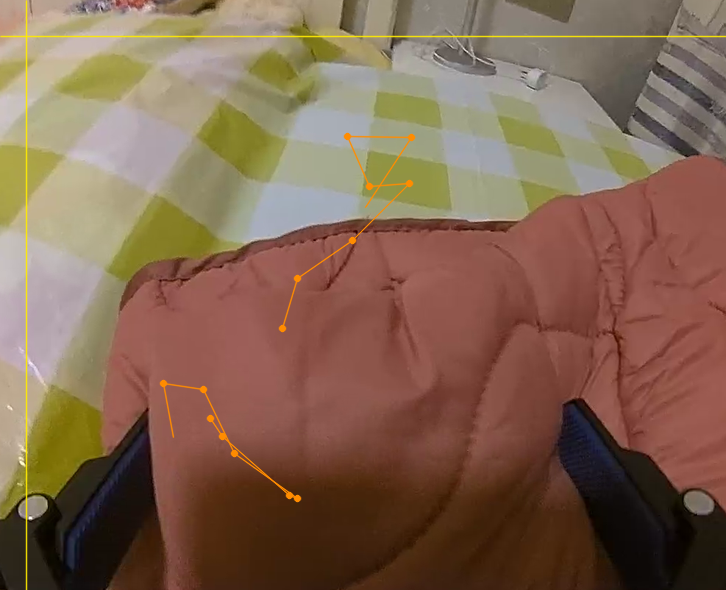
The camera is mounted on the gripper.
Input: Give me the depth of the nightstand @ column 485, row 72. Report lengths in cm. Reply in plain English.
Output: Approximately 90.3 cm.
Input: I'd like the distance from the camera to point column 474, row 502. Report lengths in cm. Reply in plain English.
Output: I'd estimate 8.6 cm.
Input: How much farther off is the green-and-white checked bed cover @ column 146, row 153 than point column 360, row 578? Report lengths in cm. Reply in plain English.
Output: 15.0 cm behind.
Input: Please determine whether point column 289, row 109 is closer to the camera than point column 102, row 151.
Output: No.
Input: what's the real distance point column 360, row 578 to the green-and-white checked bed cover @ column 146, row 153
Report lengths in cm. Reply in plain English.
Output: Looks like 23.4 cm.
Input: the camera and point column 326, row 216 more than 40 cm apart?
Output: No.
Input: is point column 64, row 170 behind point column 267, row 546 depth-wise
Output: Yes.
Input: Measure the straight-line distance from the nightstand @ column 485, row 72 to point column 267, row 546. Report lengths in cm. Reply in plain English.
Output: About 103.2 cm, straight-line.
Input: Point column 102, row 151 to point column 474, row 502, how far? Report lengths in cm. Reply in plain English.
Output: Around 24.0 cm.
